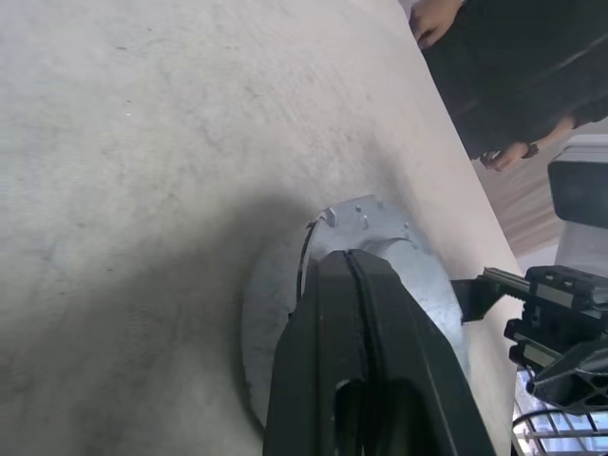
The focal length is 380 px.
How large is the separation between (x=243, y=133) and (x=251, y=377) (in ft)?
0.312

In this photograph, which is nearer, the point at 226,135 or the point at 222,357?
the point at 222,357

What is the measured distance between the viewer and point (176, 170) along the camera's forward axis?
11.6 centimetres

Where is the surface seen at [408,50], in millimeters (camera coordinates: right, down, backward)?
(140, -238, -489)

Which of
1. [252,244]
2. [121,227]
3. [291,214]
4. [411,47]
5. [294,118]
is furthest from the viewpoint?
[411,47]

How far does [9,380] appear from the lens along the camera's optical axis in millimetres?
66

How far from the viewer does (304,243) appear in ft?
0.363

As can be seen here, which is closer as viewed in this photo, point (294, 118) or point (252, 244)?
point (252, 244)

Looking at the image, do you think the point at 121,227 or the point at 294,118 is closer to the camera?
the point at 121,227

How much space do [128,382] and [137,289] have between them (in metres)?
0.022

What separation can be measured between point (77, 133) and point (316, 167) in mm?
113

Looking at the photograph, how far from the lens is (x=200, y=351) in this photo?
3.86 inches

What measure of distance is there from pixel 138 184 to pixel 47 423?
0.196ft

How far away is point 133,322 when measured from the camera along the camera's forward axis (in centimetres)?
8.7

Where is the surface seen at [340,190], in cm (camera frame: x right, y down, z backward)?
(2.0, -2.1, -19.6)

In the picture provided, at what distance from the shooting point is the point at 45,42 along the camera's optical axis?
9.6 cm

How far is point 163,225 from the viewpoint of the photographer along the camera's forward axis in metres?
0.105

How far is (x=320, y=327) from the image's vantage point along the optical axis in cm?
6.5

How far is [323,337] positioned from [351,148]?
17.5cm

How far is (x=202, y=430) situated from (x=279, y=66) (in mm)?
167

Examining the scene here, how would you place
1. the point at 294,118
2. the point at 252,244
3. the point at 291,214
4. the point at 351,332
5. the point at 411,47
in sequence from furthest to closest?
the point at 411,47, the point at 294,118, the point at 291,214, the point at 252,244, the point at 351,332

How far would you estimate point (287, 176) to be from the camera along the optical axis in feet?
0.539

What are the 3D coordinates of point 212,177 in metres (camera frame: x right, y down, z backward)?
(-0.031, -0.018, -0.128)
